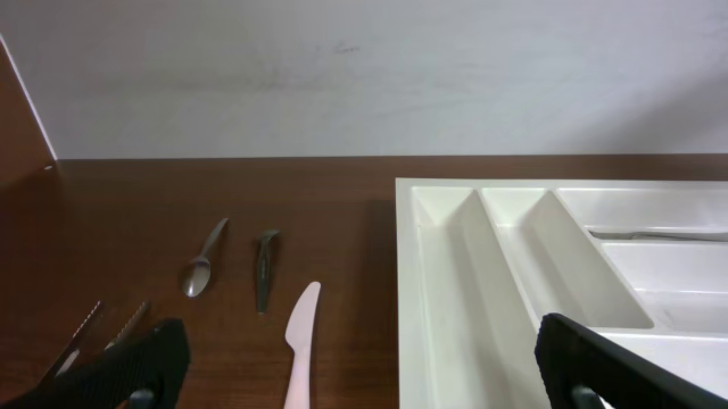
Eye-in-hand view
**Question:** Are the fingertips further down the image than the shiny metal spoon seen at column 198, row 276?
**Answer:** yep

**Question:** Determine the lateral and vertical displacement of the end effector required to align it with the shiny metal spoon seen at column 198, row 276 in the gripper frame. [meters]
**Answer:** left 0.162 meters; down 0.147 meters

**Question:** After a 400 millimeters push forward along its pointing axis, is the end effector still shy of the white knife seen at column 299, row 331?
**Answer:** nope

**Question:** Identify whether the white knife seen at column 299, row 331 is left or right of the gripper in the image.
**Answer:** left

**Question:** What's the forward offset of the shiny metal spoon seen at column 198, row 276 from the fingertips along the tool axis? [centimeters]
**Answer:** 21.9 centimeters

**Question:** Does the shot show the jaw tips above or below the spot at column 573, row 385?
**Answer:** above

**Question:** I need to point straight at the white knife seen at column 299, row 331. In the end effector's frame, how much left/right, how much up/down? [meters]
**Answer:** left 0.054 meters; down 0.156 meters

